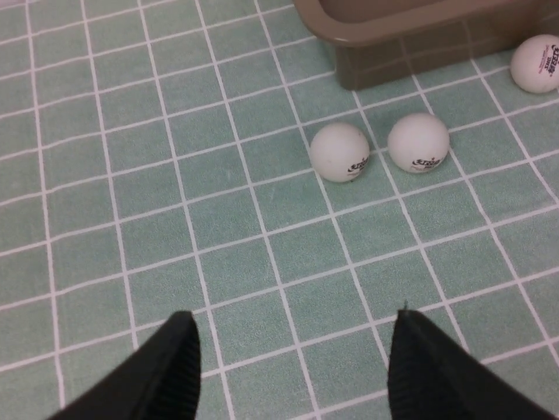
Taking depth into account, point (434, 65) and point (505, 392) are 35 centimetres apart.
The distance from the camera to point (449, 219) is 35 centimetres.
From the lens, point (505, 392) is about 8 centimetres away.
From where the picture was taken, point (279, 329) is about 32 centimetres away.
